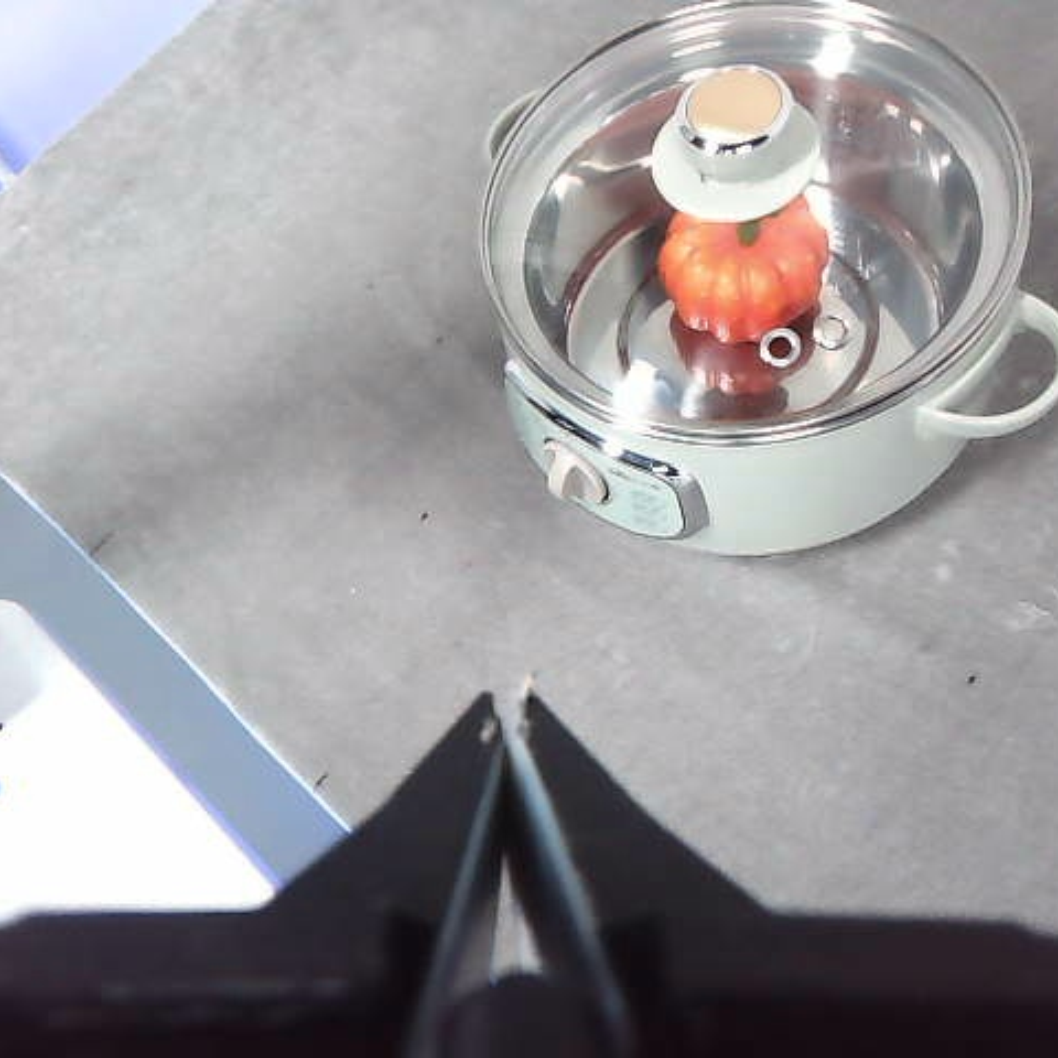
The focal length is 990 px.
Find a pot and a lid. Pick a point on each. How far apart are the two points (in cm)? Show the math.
Pot: pixel (697, 435), depth ≈ 41.0 cm
Lid: pixel (790, 181), depth ≈ 41.2 cm
Offset in the image plane ≈ 11.2 cm
Depth offset = 41.2 - 41.0 = 0.2 cm
Total distance = √(offset in the image plane² + depth offset²) = √(11.2² + 0.2²) = 11.2 cm
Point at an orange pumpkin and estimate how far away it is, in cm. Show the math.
Location: (737, 281)
Edges: (665, 285), (824, 262)
Size in the image = √((824 - 665)² + (285 - 262)²) = 161 px
Actual size ≈ 7.7 cm
Distance = focal length × actual size / size in the image = 990 × 7.7 / 161 = 47.3 cm
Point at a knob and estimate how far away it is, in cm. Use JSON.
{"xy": [574, 479], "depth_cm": 46.6}
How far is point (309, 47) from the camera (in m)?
0.778
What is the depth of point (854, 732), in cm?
47.6
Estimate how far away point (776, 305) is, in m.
0.483
